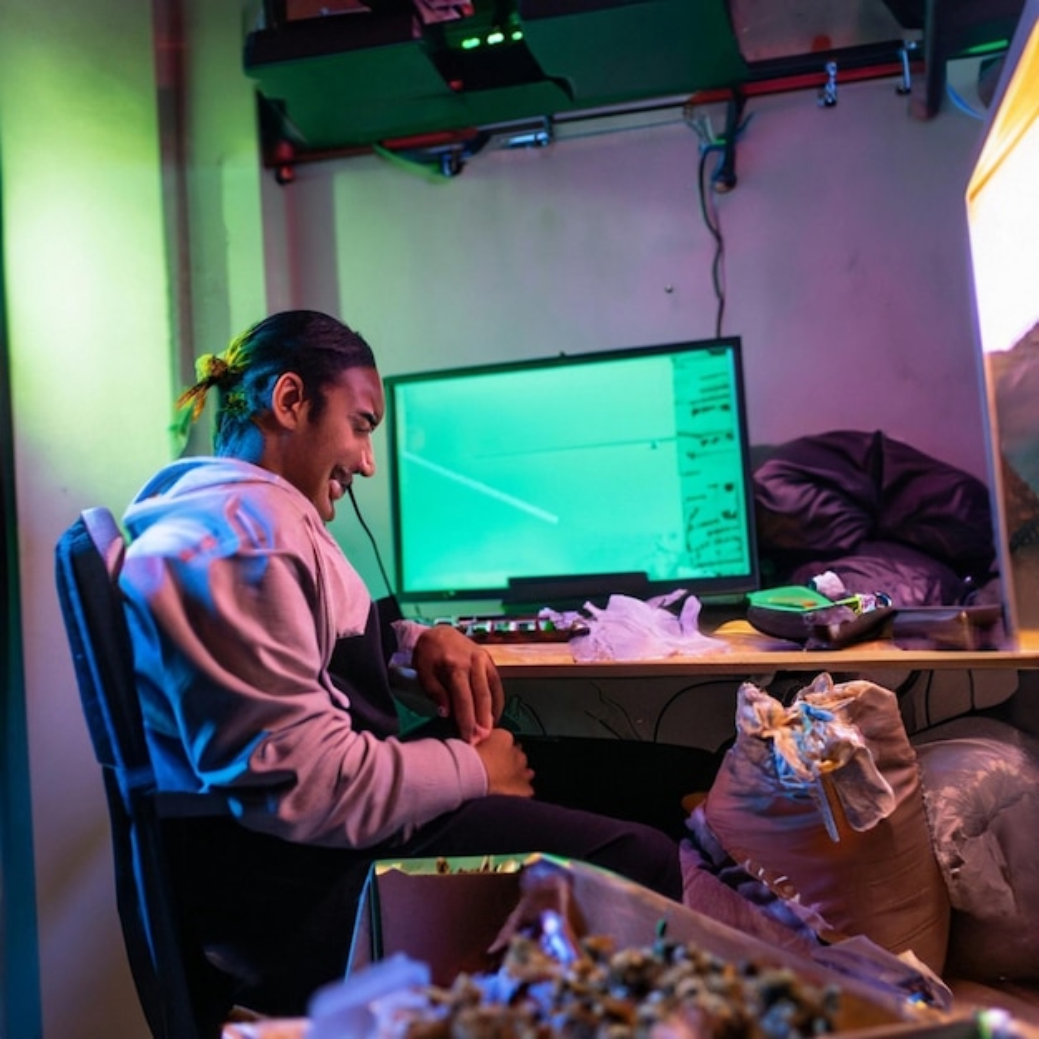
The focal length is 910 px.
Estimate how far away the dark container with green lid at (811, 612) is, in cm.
132.0
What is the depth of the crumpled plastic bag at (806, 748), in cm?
112.2
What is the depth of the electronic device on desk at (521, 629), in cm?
150.2
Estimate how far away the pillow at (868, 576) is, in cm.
161.2
